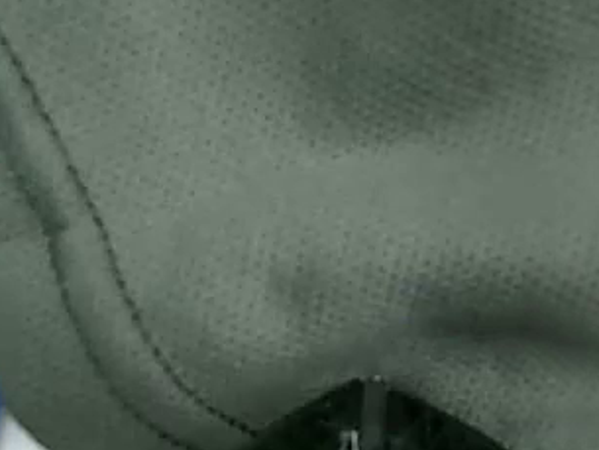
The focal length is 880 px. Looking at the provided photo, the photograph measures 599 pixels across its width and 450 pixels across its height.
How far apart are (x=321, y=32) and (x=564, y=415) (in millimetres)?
60

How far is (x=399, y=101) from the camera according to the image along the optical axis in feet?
0.385

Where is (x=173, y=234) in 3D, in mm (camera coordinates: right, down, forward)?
(-16, 1, 120)

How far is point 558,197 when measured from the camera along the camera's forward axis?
11.2 centimetres

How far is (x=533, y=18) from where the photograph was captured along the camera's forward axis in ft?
0.362

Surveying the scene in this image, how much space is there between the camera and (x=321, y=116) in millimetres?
120

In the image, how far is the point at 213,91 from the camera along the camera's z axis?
0.395 ft

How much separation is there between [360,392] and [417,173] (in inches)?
1.17

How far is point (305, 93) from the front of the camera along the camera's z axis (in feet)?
0.392

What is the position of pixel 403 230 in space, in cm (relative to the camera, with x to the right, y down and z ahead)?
(1.3, 0.1, 11.2)

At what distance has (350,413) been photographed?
11.3 cm

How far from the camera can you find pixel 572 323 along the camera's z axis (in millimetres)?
112

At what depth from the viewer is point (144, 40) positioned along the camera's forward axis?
12.1 centimetres

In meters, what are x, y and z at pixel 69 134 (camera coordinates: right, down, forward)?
(-0.029, -0.012, 0.122)

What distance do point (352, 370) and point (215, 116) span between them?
0.038 m

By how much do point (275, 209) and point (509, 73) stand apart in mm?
35
